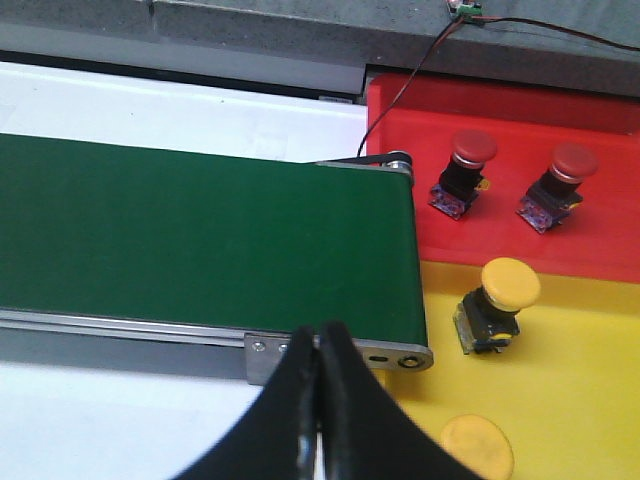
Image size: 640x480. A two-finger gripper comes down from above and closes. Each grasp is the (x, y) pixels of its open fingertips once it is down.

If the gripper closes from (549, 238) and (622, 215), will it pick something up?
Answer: No

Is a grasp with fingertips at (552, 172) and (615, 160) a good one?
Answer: No

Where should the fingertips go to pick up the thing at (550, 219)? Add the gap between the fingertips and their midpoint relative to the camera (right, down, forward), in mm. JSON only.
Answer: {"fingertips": [[528, 168], [593, 199]], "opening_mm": 57, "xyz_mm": [208, -38, 423]}

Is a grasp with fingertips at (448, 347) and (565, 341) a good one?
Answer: No

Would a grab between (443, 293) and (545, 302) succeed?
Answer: Yes

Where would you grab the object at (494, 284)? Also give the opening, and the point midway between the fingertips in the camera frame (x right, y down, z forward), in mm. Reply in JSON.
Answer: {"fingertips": [[457, 281], [536, 330]], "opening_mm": 59, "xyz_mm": [123, 53, 340]}

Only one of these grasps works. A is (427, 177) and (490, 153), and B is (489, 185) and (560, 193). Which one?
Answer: A

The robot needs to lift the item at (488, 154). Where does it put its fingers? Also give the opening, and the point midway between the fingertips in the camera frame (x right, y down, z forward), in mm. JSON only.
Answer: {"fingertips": [[432, 158], [498, 181]], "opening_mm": 58, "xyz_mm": [128, -51, 427]}

